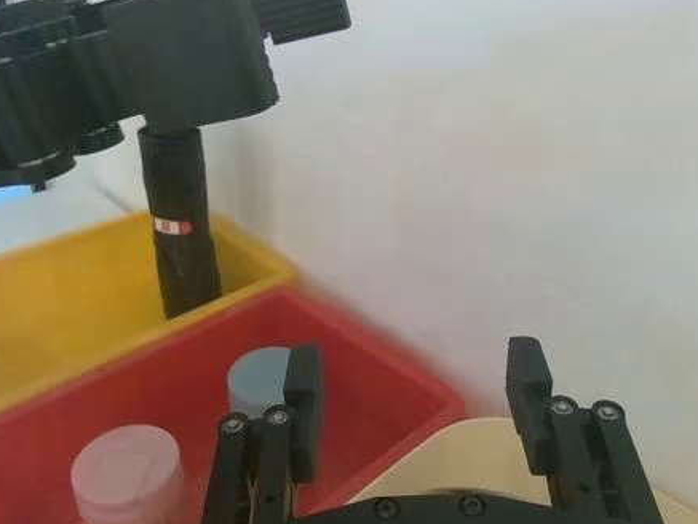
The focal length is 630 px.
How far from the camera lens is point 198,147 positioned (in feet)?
1.516

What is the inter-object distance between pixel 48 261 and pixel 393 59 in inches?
13.32

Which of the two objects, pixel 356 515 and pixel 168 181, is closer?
pixel 356 515

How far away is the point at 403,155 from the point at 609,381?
0.171m

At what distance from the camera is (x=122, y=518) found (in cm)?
29.5

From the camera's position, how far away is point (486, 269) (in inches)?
13.90

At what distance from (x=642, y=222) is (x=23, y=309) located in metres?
0.472

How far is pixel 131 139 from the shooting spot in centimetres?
67.2

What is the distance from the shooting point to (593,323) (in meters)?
0.311

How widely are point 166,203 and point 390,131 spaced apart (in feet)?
0.622

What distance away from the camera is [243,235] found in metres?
0.536

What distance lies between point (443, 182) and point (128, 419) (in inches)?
9.68

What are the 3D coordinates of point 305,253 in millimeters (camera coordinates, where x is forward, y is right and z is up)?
(485, -32, 7)

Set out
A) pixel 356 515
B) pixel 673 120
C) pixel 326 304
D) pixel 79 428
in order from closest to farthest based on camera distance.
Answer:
pixel 356 515
pixel 673 120
pixel 79 428
pixel 326 304

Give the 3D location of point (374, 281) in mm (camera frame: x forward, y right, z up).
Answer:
(432, 18, -14)

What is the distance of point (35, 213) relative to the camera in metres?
0.730

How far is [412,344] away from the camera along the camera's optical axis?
42.3 centimetres

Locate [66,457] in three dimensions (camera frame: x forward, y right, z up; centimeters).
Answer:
(38.5, -16.7, -11.6)

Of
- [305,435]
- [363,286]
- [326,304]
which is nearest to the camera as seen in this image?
[305,435]

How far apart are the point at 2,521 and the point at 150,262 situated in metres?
0.257

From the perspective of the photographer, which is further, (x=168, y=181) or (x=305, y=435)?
(x=168, y=181)

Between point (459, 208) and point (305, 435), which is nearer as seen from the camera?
point (305, 435)

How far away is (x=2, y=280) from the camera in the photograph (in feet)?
1.667
